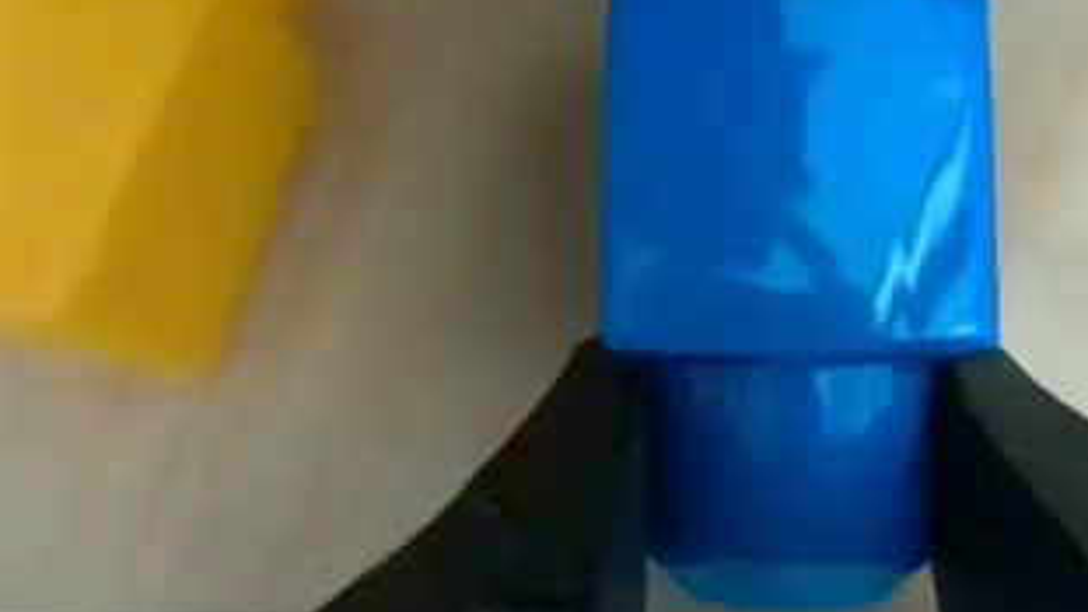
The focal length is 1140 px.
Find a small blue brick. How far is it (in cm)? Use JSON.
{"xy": [795, 33], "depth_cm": 8.4}
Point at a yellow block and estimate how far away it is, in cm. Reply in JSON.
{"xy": [26, 162], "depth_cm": 8.4}
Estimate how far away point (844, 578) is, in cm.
8.7
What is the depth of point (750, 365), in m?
0.085
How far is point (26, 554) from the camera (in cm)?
10.5
